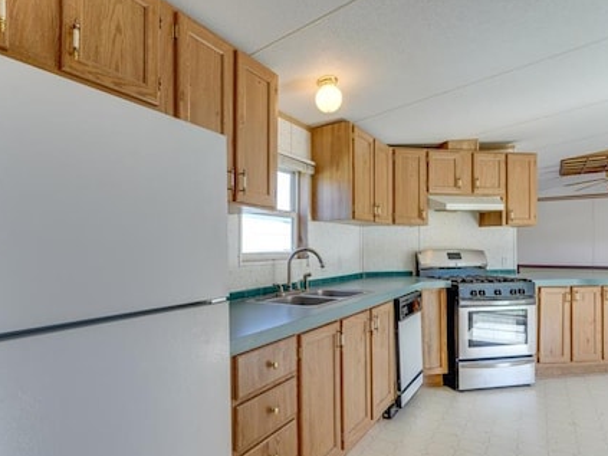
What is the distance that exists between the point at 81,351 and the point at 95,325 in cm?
6

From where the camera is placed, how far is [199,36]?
5.60ft

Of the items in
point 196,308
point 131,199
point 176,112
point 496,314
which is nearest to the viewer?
point 131,199

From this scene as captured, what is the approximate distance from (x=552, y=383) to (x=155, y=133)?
401 cm

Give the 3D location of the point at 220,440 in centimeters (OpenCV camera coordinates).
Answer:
(-25, 63, 109)

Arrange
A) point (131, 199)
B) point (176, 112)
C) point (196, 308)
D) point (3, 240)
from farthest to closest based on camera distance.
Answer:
point (176, 112)
point (196, 308)
point (131, 199)
point (3, 240)

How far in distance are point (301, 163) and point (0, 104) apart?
2.42 metres

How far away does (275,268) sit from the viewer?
8.85ft

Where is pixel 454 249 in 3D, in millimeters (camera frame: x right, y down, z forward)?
(1604, 243, 4187)

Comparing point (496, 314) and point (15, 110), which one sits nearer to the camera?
point (15, 110)

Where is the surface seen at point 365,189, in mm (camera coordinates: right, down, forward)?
(505, -316, 3241)

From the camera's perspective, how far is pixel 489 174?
13.0 feet

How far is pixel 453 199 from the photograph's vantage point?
3.82m

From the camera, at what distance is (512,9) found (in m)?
1.81

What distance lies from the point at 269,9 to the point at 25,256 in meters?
1.49

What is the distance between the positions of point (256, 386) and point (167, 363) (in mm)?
567

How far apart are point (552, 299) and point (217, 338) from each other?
365 centimetres

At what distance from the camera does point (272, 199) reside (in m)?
2.13

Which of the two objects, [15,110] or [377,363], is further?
[377,363]

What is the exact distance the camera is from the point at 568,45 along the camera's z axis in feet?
7.17

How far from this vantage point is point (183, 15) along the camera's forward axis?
1632 mm

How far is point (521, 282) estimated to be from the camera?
11.4 ft

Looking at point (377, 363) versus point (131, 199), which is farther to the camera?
point (377, 363)
